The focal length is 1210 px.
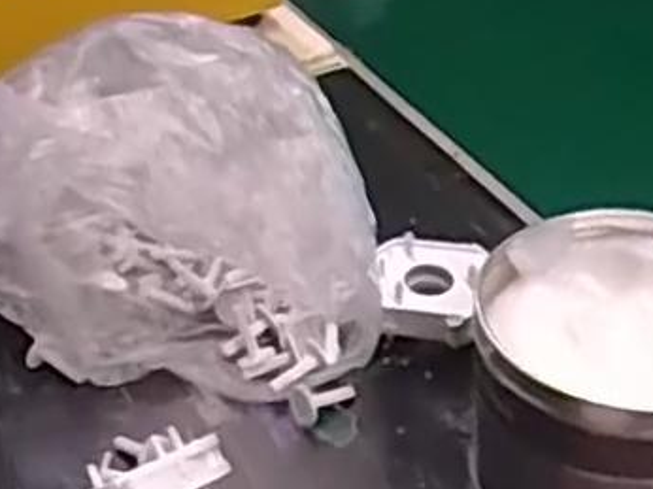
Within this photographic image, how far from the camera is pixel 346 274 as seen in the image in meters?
0.566

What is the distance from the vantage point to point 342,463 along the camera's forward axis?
60.5 centimetres

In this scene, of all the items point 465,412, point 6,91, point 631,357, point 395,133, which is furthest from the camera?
point 395,133

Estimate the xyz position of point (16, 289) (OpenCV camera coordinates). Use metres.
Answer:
(-0.162, 0.024, 0.625)

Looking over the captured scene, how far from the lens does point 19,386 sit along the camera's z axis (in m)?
0.649

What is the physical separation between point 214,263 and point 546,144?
651 mm

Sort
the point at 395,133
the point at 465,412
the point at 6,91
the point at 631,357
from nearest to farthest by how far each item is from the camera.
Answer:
1. the point at 631,357
2. the point at 465,412
3. the point at 6,91
4. the point at 395,133

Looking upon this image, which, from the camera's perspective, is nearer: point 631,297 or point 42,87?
point 631,297

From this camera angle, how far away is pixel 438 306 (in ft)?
2.069

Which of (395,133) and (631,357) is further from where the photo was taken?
(395,133)

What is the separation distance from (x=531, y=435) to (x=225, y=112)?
0.839 ft

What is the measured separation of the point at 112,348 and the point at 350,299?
14.5 cm

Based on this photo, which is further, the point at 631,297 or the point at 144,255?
the point at 144,255

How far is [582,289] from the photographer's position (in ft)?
1.890

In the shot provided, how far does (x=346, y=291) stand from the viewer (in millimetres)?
565

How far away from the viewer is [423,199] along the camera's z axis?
720 mm

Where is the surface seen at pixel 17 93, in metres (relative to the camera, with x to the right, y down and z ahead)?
(-0.174, -0.085, 0.671)

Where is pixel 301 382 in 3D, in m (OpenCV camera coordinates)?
(-0.013, 0.069, 0.615)

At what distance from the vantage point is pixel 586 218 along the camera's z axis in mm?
579

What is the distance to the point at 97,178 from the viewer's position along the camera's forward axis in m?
0.606

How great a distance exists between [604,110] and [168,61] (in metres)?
0.641

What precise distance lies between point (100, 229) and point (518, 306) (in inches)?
8.93

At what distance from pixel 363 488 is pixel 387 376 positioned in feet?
0.209
